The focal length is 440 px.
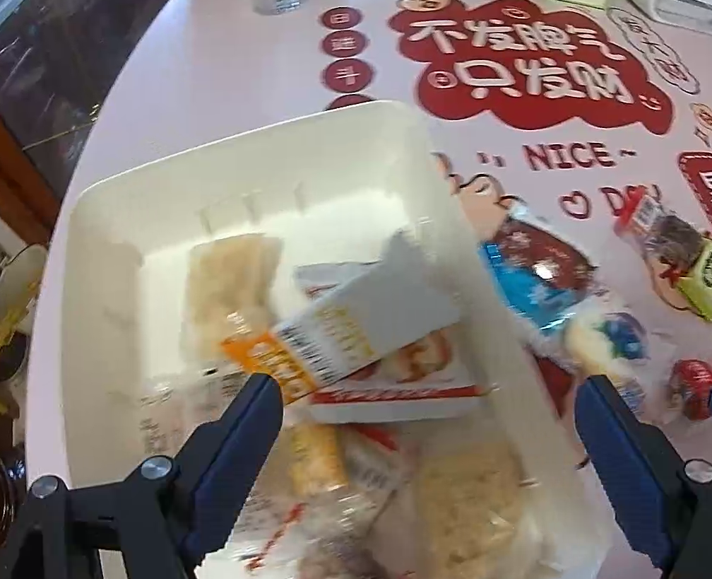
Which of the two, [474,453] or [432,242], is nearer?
[474,453]

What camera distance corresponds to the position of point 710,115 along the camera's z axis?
38.1 cm

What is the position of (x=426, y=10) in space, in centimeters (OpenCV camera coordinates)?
(8.2, -36.7, 48.3)

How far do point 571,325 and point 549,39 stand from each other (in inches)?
16.09

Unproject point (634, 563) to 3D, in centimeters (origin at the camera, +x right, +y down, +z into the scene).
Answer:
(17.5, 18.9, 20.3)

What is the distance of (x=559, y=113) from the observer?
38.1cm

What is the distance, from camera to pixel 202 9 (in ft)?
1.741

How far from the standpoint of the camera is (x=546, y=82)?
0.404 m

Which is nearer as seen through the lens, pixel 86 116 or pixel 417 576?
pixel 417 576

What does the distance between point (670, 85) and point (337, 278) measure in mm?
505

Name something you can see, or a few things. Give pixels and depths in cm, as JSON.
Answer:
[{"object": "white-and-orange packet", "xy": [354, 323], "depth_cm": 21.0}, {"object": "blueberry pastry", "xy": [609, 342], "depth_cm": 23.8}, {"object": "green packet", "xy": [708, 273], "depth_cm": 27.1}, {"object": "pink table", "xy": [213, 68], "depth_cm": 44.8}, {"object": "white bin", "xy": [257, 182], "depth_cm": 30.1}, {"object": "blue packet", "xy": [532, 288], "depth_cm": 27.5}]

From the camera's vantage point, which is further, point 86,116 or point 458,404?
point 86,116

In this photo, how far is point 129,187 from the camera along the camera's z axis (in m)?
0.269

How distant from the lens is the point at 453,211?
9.07 inches

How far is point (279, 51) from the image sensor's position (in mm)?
452

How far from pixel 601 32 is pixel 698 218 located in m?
0.331

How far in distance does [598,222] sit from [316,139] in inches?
9.35

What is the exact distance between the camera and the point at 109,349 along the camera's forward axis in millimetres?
261
